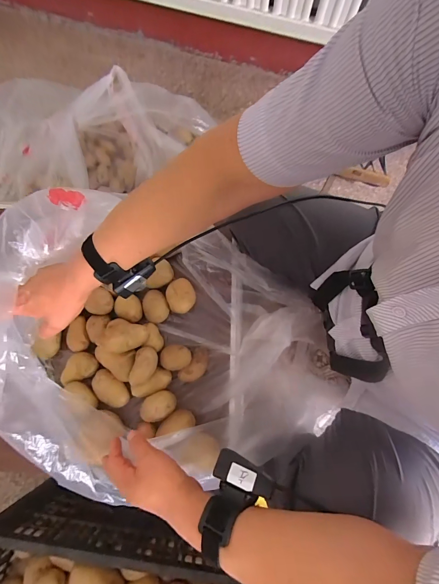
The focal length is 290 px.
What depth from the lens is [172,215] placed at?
32.4cm

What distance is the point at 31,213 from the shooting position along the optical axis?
1.306 feet

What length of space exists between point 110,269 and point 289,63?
1.272 metres

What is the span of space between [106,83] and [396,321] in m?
0.976

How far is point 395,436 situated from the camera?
0.369m

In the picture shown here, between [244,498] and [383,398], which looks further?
[383,398]

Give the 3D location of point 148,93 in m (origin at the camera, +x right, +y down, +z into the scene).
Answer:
(-0.203, -0.568, 0.819)

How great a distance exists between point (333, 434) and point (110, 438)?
14.03 inches

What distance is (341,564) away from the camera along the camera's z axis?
0.791ft

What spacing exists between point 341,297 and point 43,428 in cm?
49.4

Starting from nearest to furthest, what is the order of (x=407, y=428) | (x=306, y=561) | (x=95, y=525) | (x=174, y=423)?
(x=306, y=561)
(x=407, y=428)
(x=174, y=423)
(x=95, y=525)

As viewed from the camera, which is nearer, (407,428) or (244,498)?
(244,498)

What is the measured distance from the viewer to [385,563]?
240 millimetres

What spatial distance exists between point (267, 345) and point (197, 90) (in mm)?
1132

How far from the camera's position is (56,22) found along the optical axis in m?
1.566

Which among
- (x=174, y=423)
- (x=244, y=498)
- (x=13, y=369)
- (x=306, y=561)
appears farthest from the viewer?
(x=174, y=423)

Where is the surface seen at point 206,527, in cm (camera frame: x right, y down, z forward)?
(-1.3, 24.7, 30.0)

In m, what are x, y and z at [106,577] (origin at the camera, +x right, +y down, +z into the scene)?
(-0.191, 0.481, 0.482)

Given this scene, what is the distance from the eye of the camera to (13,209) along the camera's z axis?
39.3cm

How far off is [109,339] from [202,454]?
10.07 inches

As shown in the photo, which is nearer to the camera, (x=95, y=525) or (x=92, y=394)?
(x=92, y=394)

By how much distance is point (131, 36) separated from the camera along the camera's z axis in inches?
53.52

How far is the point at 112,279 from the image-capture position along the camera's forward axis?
382mm
